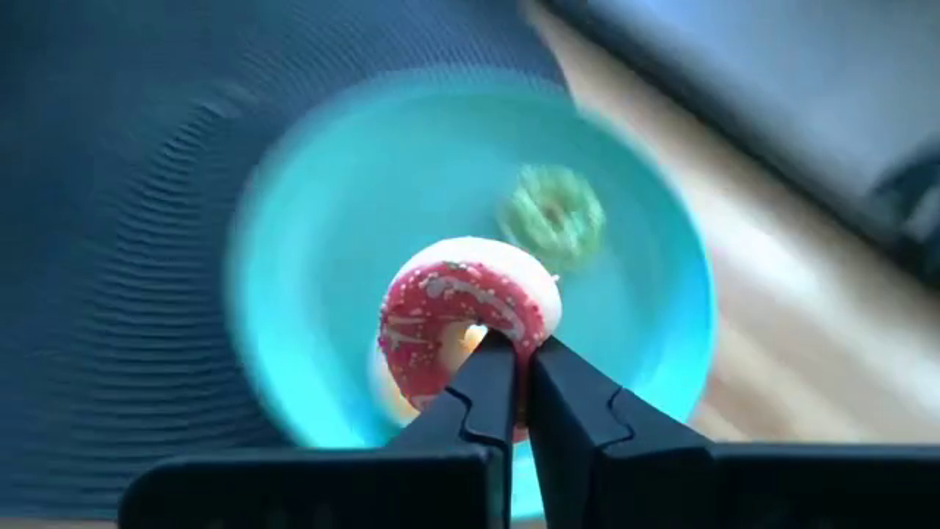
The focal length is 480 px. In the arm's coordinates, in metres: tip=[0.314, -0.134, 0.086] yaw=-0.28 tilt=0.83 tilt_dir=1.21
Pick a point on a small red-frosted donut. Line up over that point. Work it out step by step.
Small red-frosted donut: pixel (469, 312)
Where the gripper would land: (524, 347)
Gap right in the image ≈ -0.014 m
Gap up in the image ≈ 0.002 m
Image right, in the arm's axes = (cos(yaw), sin(yaw)) = (cos(-0.28), sin(-0.28)) = (0.961, -0.276)
Image up, in the arm's axes = (-sin(yaw), cos(yaw)) = (0.276, 0.961)
Move = gap right * image right + gap up * image up = -0.014 * (0.961, -0.276) + 0.002 * (0.276, 0.961) = (-0.013, 0.006) m
Target = tip + move = (0.314, -0.134) + (-0.013, 0.006) = (0.301, -0.128) m
Length of the move = sqrt((-0.013)^2 + 0.006^2) = 0.014 m
Lined up already (within 0.02 m)? 0.014 < 0.02, so yes
